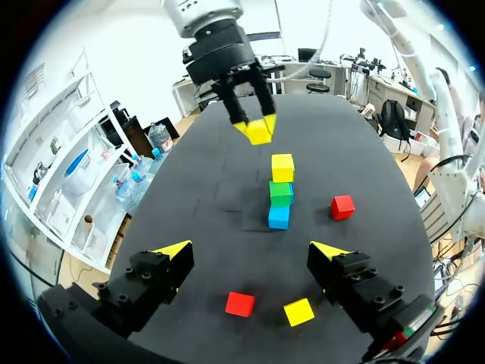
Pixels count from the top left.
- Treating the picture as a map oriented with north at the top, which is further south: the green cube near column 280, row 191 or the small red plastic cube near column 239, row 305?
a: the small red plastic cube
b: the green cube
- a: the small red plastic cube
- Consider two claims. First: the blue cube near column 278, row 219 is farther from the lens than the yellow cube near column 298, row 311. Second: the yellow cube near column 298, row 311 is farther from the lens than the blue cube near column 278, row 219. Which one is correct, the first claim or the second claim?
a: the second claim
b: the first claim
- b: the first claim
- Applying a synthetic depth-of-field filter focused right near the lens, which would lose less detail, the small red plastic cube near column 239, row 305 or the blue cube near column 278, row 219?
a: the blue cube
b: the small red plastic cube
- b: the small red plastic cube
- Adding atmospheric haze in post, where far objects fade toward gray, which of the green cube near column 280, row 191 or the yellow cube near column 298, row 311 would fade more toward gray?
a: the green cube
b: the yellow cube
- a: the green cube
